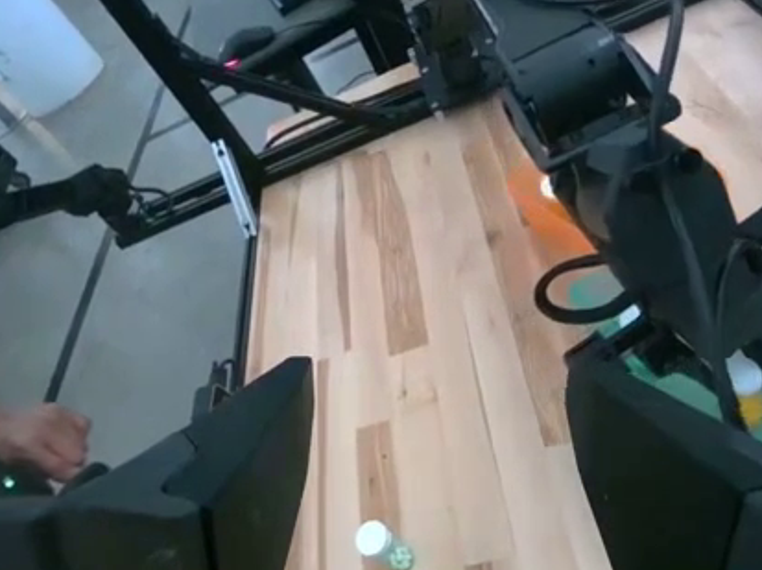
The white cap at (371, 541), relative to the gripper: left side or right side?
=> left
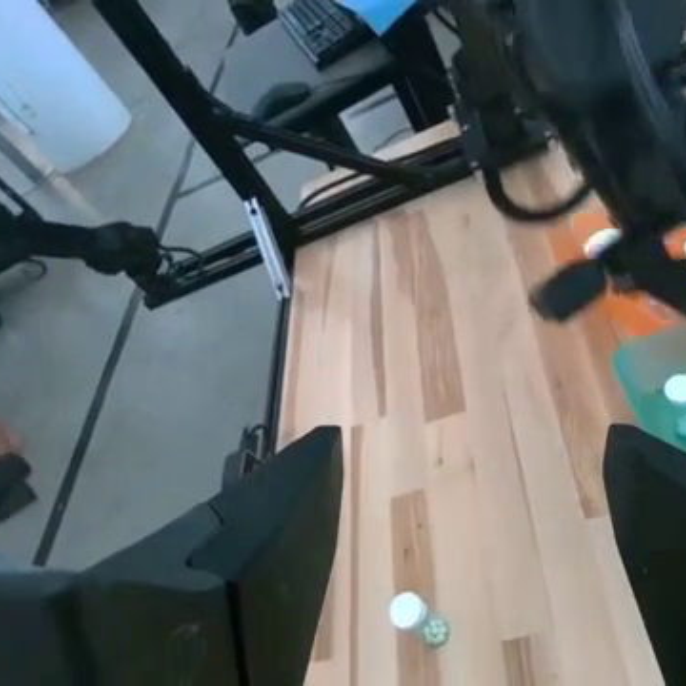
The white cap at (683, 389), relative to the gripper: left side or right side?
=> right
